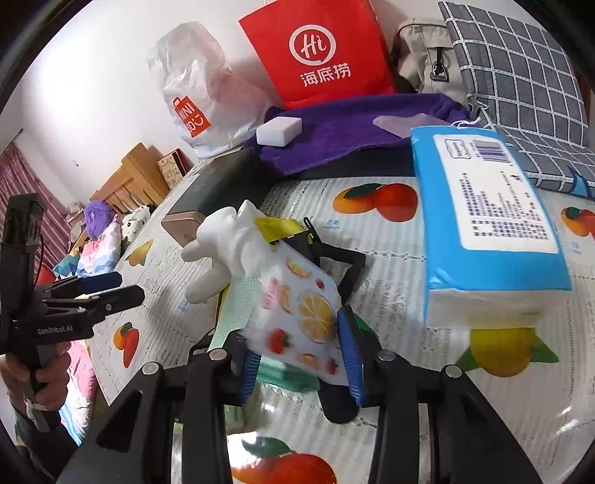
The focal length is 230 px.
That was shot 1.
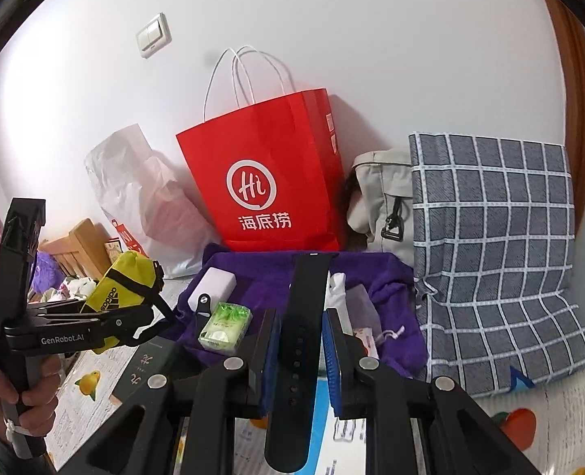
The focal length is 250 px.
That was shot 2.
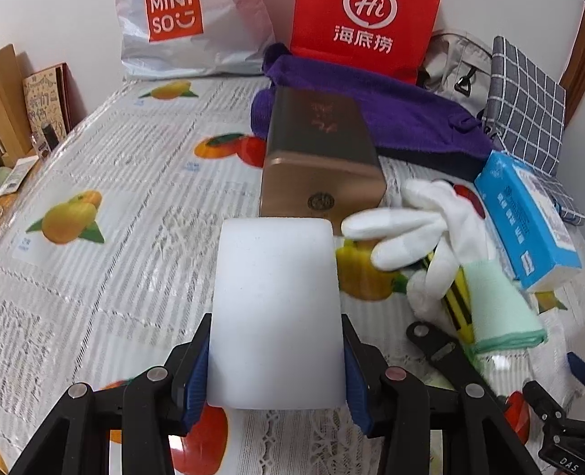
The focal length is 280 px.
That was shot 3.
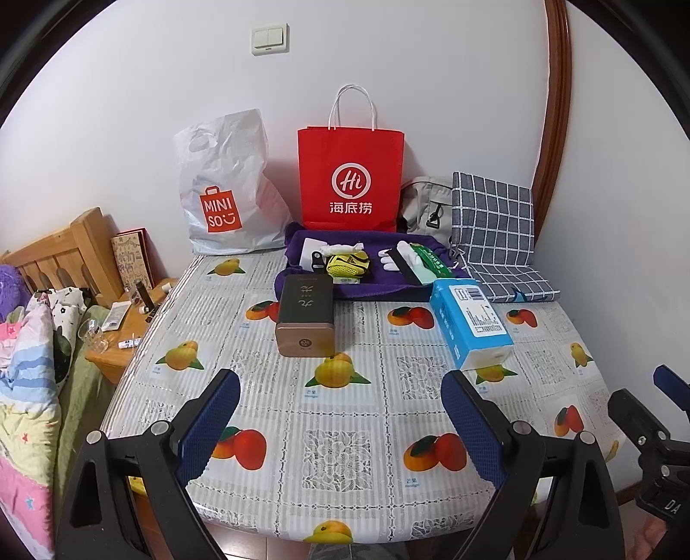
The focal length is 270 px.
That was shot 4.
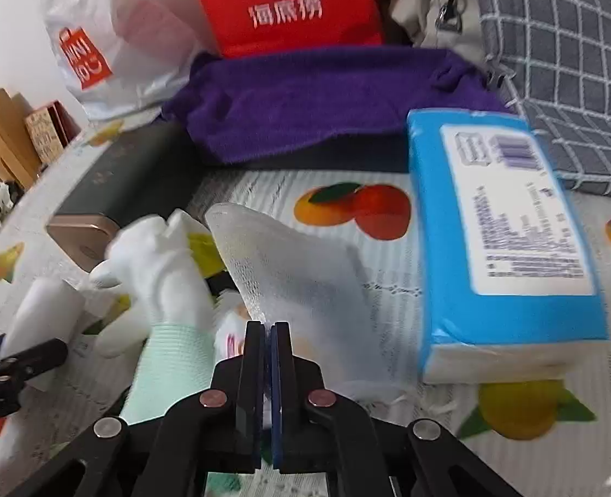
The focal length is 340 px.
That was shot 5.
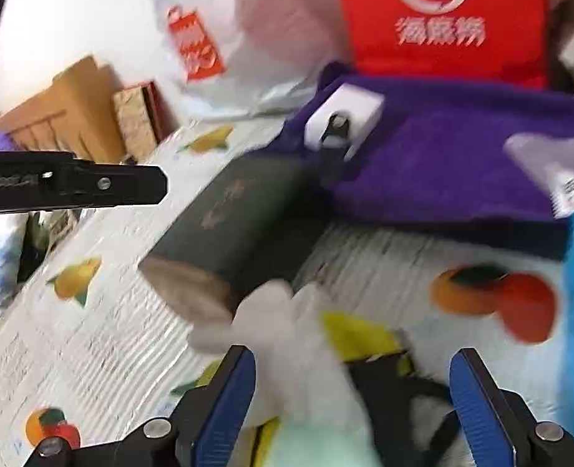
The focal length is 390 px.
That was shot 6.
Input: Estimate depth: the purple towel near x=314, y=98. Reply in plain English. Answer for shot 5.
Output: Its depth is about 34.7 cm.
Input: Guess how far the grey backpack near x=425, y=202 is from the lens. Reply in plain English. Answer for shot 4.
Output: About 59.4 cm from the camera.
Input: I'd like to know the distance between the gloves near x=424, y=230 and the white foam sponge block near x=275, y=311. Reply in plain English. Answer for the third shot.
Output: The distance is about 11.9 cm.
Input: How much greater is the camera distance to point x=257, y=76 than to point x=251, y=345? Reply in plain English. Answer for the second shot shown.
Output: Around 29.0 cm, I think.
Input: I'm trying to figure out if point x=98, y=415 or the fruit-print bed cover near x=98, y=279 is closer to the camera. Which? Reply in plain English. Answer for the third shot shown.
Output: Point x=98, y=415 is closest.
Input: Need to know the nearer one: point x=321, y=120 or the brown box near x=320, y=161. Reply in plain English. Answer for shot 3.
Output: The nearer one is the brown box near x=320, y=161.
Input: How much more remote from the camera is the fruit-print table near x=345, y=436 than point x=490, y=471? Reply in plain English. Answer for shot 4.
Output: By about 23.1 cm.
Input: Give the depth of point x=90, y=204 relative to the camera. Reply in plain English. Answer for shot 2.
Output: It's roughly 75.6 cm from the lens.
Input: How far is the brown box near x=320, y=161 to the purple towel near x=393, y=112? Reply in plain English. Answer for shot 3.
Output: It comes to 28.8 cm.
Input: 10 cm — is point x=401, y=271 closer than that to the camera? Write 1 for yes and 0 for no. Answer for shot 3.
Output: 0
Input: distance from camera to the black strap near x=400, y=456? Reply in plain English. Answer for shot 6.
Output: It's 14.2 cm away.
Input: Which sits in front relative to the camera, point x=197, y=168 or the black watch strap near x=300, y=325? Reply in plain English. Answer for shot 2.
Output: The black watch strap near x=300, y=325 is closest.
